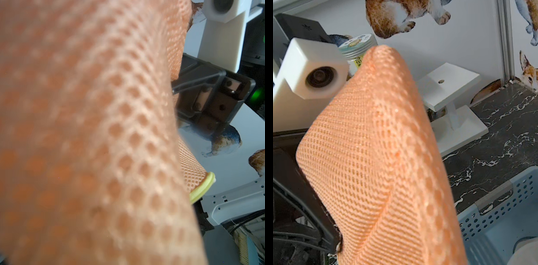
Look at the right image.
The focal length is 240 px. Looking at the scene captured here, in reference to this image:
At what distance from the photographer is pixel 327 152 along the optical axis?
0.149 metres

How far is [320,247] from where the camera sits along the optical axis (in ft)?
0.602

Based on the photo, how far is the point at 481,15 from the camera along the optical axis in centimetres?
72.2

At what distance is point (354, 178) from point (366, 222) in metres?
0.023

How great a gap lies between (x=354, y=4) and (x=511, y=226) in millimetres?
604

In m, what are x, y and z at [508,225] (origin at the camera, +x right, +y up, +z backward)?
(0.208, -0.176, -0.436)

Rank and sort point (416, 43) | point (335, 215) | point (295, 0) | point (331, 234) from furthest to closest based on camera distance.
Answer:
point (416, 43) → point (295, 0) → point (331, 234) → point (335, 215)

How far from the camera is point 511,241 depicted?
1.353 ft

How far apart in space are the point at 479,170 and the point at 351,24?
1.547 ft

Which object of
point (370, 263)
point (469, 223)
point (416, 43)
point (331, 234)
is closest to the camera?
point (370, 263)

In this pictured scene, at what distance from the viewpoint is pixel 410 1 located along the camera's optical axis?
0.659 m

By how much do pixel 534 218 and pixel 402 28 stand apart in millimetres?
565

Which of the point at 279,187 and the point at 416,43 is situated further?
the point at 416,43

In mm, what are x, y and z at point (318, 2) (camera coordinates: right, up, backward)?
(-186, 270, -605)

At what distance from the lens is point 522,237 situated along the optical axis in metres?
0.407

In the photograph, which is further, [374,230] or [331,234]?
[331,234]

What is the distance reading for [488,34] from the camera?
0.756 meters

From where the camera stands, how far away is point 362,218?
0.432 feet

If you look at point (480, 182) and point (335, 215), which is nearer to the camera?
point (335, 215)

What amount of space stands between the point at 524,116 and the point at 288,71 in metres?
0.641

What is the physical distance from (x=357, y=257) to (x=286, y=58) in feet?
0.420

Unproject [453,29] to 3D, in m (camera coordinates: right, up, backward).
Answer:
(0.150, 0.291, -0.720)

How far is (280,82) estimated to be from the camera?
18.9 cm
